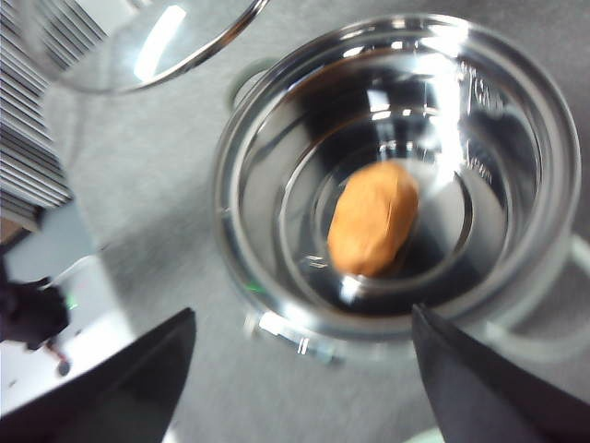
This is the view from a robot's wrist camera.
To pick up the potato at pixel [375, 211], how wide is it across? 5.8 centimeters.
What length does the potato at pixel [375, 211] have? 8.9 centimeters.
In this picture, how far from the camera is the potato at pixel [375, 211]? 29.5 centimeters.
